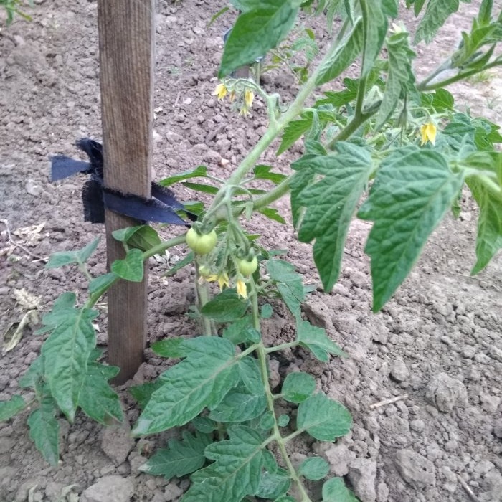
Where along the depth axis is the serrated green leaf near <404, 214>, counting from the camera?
roughly 439 mm
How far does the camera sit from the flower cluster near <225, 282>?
roughly 613 mm
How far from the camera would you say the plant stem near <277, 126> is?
roughly 651 mm
